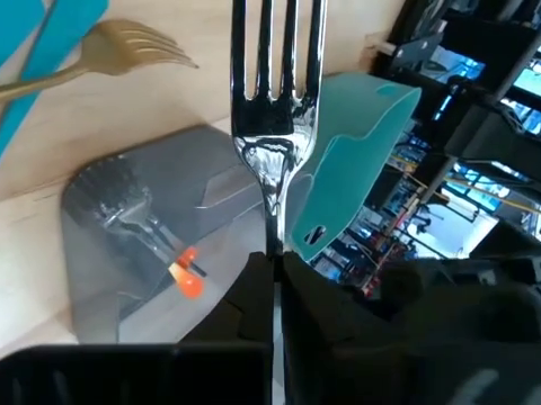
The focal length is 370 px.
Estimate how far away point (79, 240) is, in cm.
22.0
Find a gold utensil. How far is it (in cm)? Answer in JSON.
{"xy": [125, 45], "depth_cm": 16.4}
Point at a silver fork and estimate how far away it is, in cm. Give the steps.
Position in the image: (273, 122)
Endpoints: (232, 125), (315, 130)
Span in the image = sqrt((315 - 232)**2 + (130 - 125)**2) = 83 px
Real span ~ 2.4 cm
Distance from the camera = focal length * real span / span in the image = 370 * 2.4 / 83 = 10.7 cm
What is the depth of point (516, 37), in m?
0.746
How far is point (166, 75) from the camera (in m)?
0.205
